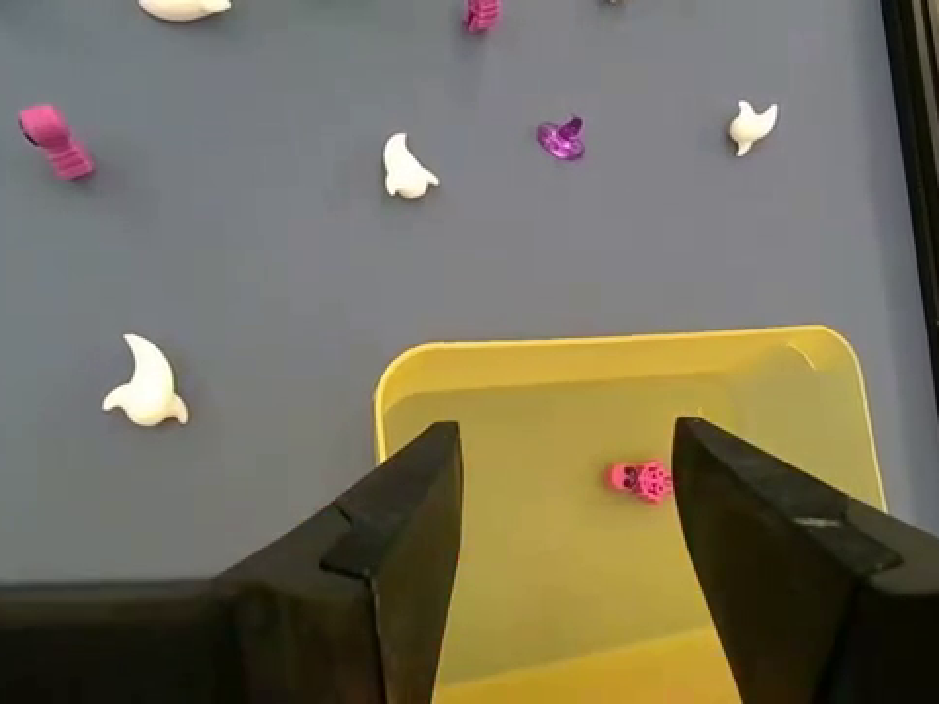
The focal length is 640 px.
How far forward must the end effector still travel before its fingertips draw level with the pale yellow rectangular tray at <763, 392>? (in centimetres) Answer: 16.3
Do we move right or left to line up with the pale yellow rectangular tray at <763, 392>? Answer: right
